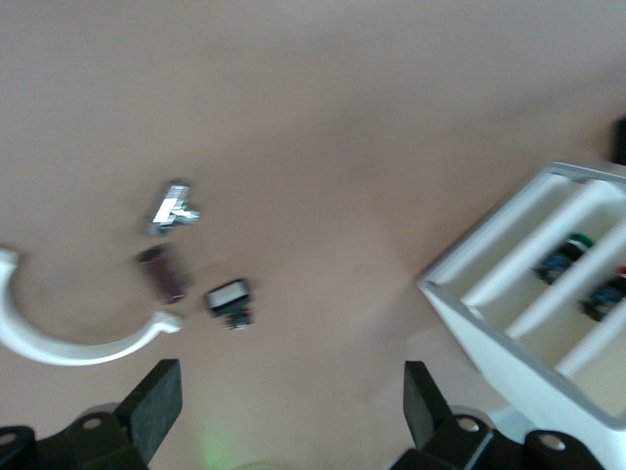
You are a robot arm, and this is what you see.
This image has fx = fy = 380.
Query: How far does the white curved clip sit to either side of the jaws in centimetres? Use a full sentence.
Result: Relative to the jaws, the side-to-side position of the white curved clip is 29 cm to the left.
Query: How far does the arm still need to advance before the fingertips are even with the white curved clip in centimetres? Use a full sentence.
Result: Ignoring sideways offset, the white curved clip is ahead of the fingertips along the tool axis by 22 cm.
